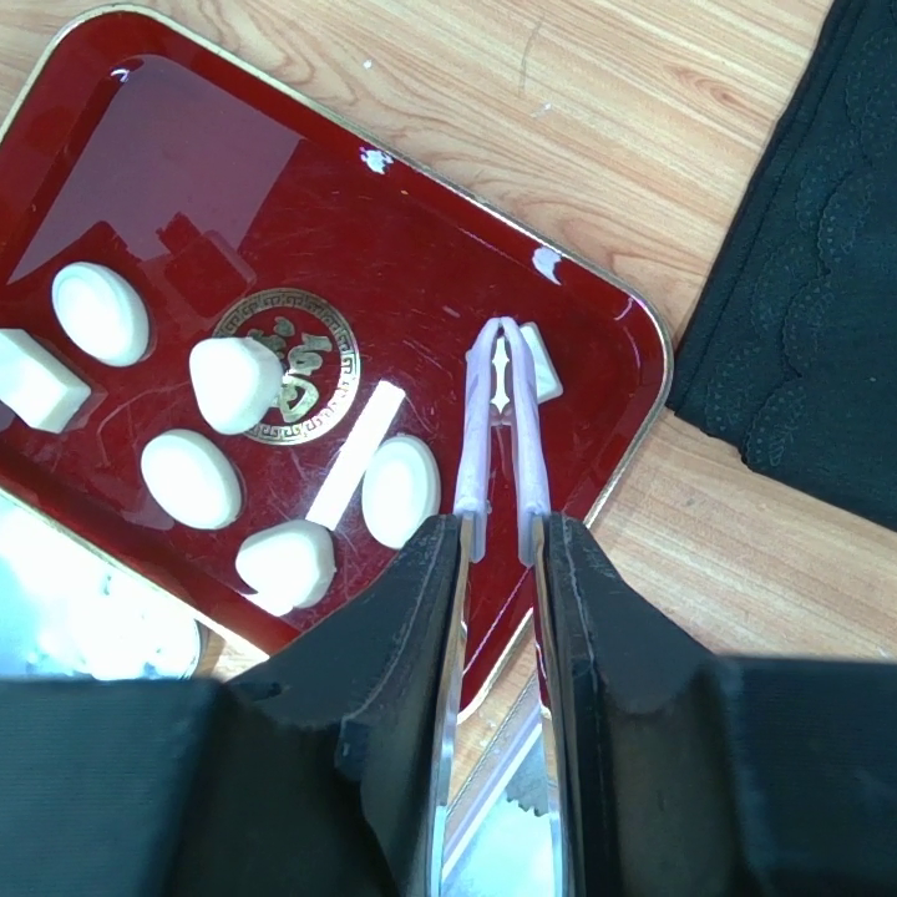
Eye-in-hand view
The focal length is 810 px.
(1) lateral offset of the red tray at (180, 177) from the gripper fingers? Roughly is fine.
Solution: 11 cm left
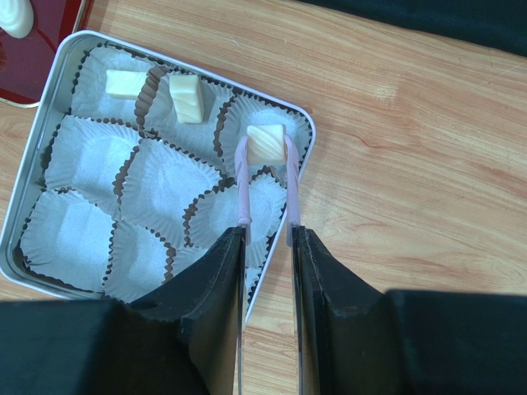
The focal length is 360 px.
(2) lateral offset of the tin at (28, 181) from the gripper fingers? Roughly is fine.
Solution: 17 cm left
